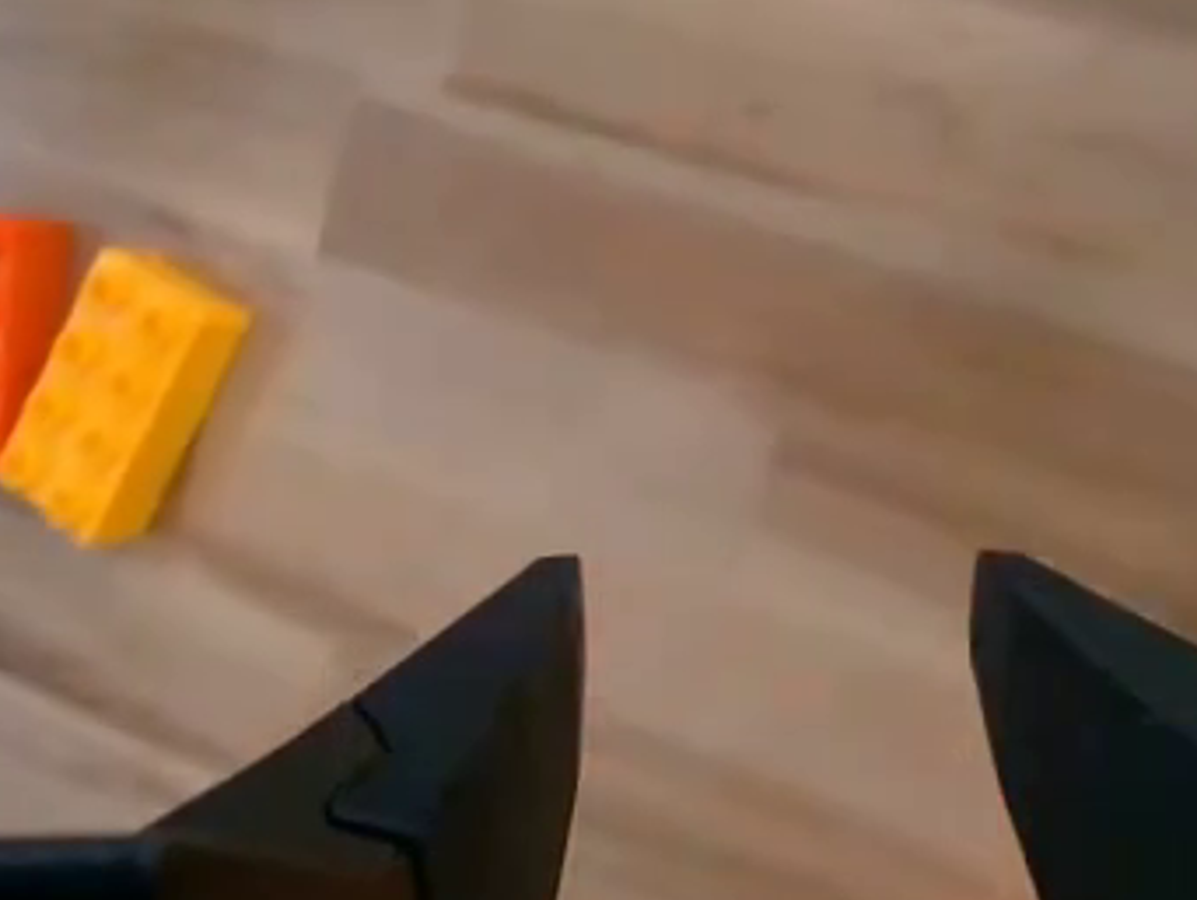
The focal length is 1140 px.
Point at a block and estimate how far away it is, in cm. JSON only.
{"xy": [120, 400], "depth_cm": 26.5}
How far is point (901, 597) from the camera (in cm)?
23.9
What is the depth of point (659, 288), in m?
0.251
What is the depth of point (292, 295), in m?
0.274
